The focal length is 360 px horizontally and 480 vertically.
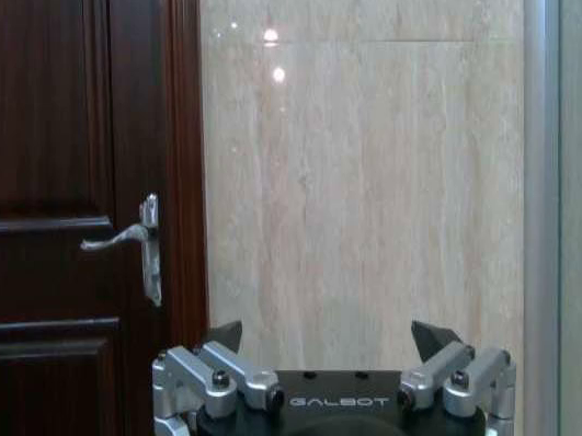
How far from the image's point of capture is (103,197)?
0.66 m

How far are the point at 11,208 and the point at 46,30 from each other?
0.817ft

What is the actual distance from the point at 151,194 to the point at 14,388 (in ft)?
1.21

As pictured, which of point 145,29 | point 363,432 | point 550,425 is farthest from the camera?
point 145,29

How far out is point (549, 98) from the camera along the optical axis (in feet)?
1.71

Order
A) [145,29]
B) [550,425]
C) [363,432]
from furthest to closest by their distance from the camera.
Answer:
[145,29], [550,425], [363,432]

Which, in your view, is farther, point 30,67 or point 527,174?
point 30,67

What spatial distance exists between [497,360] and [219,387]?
0.11m

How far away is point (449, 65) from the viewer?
54.9cm

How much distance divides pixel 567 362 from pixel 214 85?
2.150 feet

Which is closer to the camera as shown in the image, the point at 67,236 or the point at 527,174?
the point at 527,174

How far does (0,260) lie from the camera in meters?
0.67

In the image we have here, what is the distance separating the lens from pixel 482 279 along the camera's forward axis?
22.03 inches

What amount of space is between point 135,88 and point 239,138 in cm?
23.5

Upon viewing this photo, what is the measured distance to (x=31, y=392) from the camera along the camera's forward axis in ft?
2.21

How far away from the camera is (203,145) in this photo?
544 mm

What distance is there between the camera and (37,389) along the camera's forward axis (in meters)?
0.67

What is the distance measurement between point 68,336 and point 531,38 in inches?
34.92

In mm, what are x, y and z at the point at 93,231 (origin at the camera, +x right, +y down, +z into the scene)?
(-358, 19, 661)

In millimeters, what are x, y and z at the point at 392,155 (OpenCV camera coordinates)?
(163, -75, 554)

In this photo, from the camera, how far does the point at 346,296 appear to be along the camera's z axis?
56.2 centimetres

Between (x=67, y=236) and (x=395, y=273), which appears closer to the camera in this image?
(x=395, y=273)

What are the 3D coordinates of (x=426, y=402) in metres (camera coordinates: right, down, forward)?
(0.050, 0.050, 0.126)
